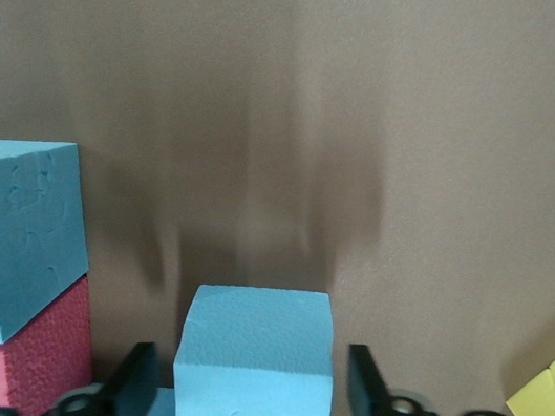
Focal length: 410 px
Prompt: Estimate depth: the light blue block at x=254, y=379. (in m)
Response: Estimated at 0.130 m.

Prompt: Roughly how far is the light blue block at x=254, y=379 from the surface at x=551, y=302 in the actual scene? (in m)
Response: Approximately 0.146 m.

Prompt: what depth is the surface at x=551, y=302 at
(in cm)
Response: I'd say 18.6 cm.

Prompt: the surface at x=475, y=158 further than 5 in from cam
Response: yes

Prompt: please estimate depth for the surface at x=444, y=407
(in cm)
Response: Close to 20.2 cm.

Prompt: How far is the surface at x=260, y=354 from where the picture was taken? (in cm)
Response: 13.5 cm, roughly.

